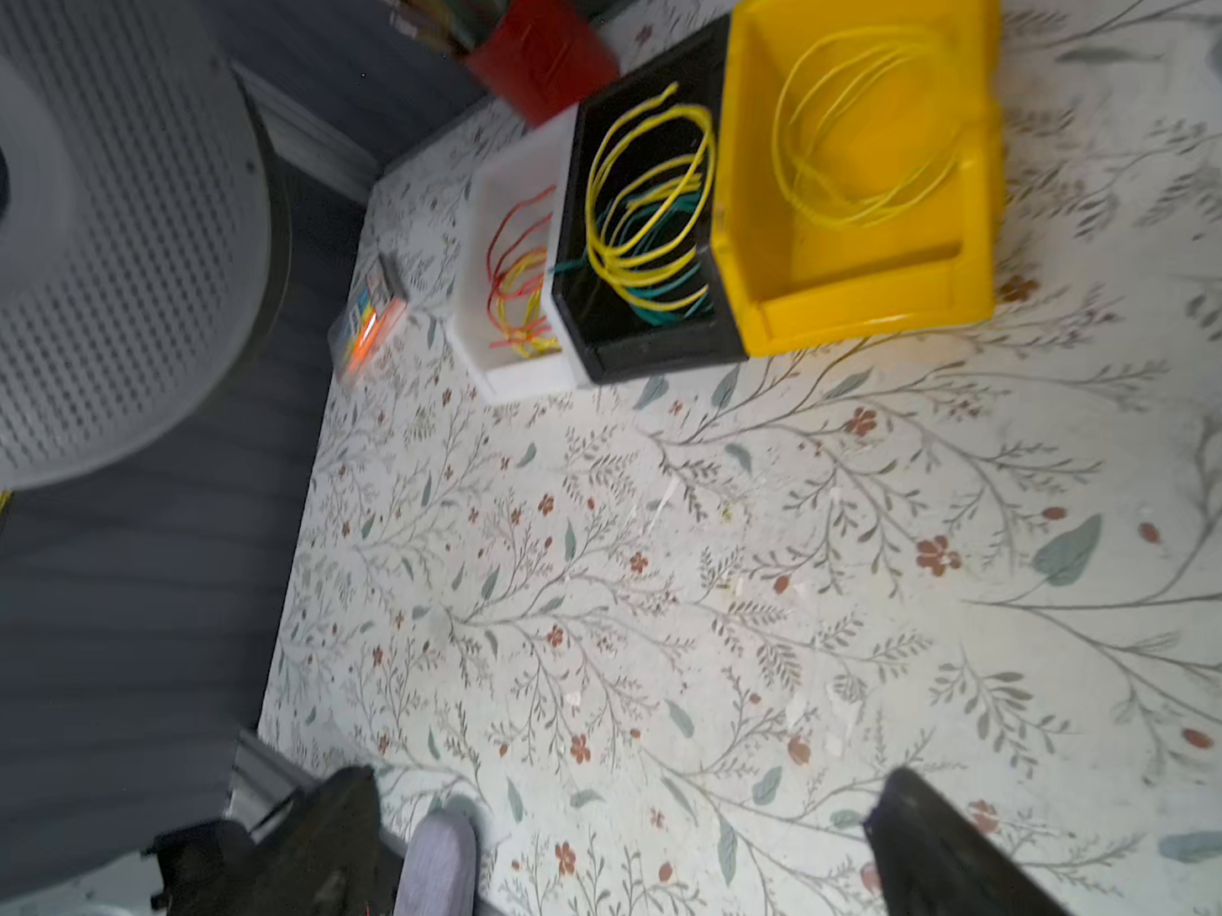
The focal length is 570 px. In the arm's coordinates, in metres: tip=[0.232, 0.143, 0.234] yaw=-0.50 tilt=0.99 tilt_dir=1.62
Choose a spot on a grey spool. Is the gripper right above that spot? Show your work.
Grey spool: at (42, 344)
Going straight down, the gripper lands at: (921, 722)
Gap right in the image ≈ -0.193 m
Gap up in the image ≈ 0.119 m
Image right, in the arm's axes = (cos(yaw), sin(yaw)) = (cos(-0.50), sin(-0.50)) = (0.878, -0.479)
Image up, in the arm's axes = (-sin(yaw), cos(yaw)) = (0.479, 0.878)
Move = gap right × image right + gap up × image up = -0.193 × (0.878, -0.479) + 0.119 × (0.479, 0.878) = (-0.112, 0.197) m
Target = tip + move = (0.232, 0.143) + (-0.112, 0.197) = (0.120, 0.340) m
Distance to move = √((-0.112)² + 0.197²) = 0.227 m
Lined up (within 0.02 m)? 0.227 ≥ 0.02, so no
